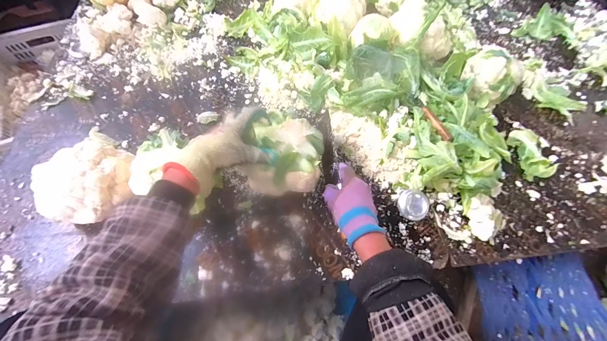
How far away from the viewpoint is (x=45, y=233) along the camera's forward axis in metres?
0.533

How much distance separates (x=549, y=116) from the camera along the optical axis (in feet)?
2.443

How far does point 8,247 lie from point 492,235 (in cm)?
96.2

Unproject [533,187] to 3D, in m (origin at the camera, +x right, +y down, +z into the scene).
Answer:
(0.540, 0.039, 0.623)

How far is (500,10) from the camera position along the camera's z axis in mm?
1016

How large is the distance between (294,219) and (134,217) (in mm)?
298

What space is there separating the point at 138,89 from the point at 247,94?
11.47 inches

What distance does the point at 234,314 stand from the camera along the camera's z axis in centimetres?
62.3

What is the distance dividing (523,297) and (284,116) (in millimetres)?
662

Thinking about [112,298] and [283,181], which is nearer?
[112,298]

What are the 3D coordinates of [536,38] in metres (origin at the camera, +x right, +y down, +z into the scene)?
(0.816, -0.463, 0.930)

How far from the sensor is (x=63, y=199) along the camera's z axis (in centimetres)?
44.7

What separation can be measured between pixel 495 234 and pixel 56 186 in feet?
2.708

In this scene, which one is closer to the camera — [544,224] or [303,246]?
[303,246]

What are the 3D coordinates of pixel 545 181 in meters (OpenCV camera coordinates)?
(0.569, 0.025, 0.624)

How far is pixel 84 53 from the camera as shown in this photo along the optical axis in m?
0.756

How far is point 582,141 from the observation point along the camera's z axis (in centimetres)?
71.6

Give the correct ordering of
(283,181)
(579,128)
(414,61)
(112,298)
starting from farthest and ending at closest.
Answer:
(579,128)
(414,61)
(283,181)
(112,298)

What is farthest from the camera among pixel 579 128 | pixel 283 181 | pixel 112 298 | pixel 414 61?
pixel 579 128

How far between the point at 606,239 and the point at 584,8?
3.466ft

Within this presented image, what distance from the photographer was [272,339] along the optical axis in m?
0.622

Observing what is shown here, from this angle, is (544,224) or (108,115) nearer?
(544,224)

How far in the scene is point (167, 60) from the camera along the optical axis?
760mm
